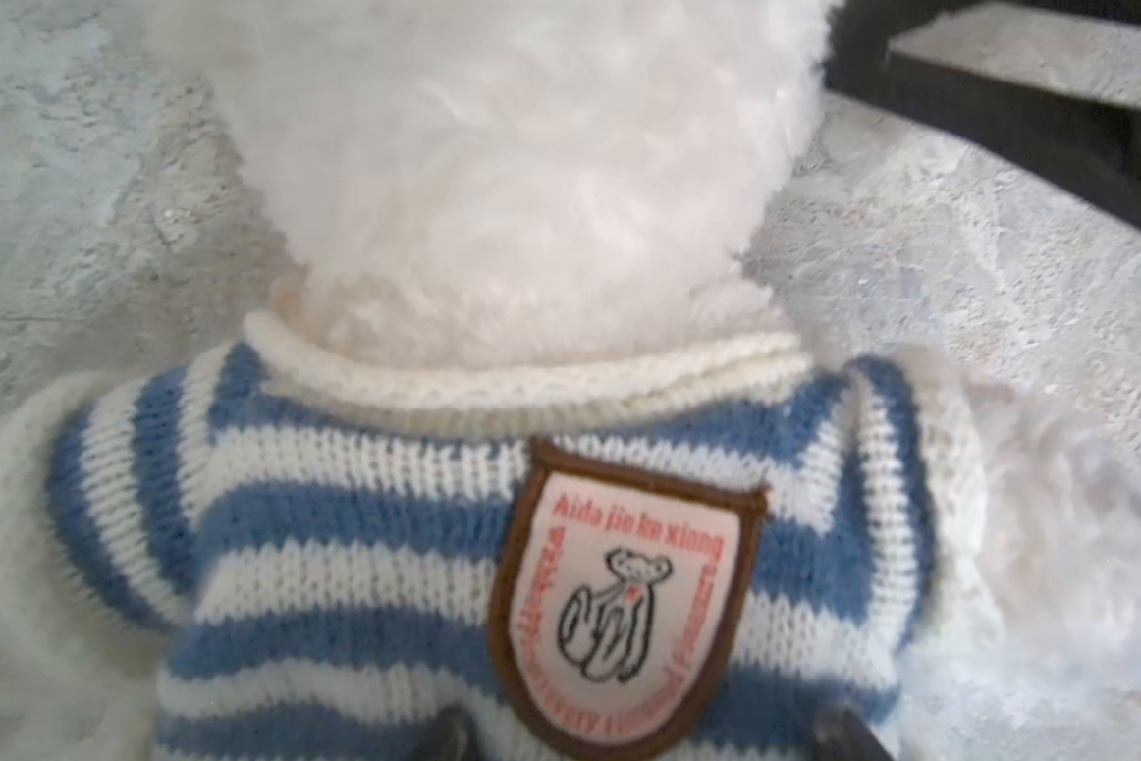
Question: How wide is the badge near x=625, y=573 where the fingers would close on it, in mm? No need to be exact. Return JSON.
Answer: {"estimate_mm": 31}

